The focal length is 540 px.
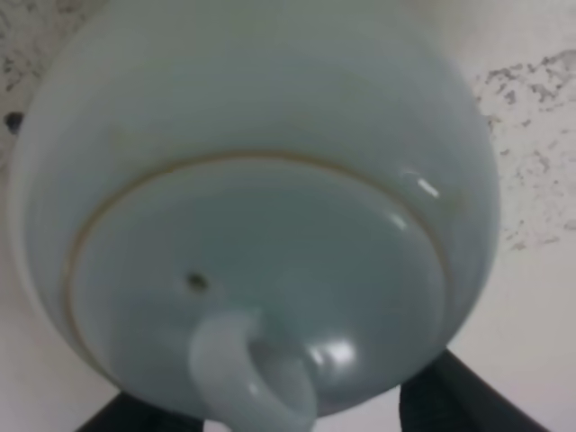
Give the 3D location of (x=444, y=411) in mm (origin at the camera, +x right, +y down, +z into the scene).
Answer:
(26, 33, 96)

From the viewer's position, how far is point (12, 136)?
13.6cm

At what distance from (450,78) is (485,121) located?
0.016 metres

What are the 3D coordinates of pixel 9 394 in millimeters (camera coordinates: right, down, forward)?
(-103, 64, 201)

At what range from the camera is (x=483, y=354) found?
19.3 cm

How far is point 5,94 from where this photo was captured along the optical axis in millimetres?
129

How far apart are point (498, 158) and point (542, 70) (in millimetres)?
24

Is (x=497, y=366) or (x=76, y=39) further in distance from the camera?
(x=497, y=366)

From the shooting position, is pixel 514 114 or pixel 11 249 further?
pixel 11 249

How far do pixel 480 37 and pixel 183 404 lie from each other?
9.9 centimetres

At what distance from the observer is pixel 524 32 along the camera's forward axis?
0.123 meters

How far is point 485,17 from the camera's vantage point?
0.120m

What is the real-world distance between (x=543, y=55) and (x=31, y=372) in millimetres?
187

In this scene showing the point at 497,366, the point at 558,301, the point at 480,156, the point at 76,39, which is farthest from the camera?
the point at 497,366

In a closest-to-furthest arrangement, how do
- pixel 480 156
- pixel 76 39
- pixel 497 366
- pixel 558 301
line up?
1. pixel 76 39
2. pixel 480 156
3. pixel 558 301
4. pixel 497 366

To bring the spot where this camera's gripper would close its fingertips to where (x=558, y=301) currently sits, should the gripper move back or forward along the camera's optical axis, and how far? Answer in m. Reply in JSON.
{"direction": "forward", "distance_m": 0.054}

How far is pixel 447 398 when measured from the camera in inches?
3.73

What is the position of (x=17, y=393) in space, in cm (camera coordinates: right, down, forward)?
(-10.0, 6.3, 20.1)

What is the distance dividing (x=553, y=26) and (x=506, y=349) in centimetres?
11.4

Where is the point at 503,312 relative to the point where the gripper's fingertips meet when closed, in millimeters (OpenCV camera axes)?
(65, 0, 56)

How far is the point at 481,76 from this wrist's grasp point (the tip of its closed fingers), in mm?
76

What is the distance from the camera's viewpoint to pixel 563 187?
149 mm

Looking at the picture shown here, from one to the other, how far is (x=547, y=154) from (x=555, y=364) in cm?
9.3

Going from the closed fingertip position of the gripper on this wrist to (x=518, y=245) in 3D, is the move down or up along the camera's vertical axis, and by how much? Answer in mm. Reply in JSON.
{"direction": "up", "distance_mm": 23}

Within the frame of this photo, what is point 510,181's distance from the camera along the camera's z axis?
14.7 cm

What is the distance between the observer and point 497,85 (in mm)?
130

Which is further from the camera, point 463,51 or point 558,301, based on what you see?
point 558,301
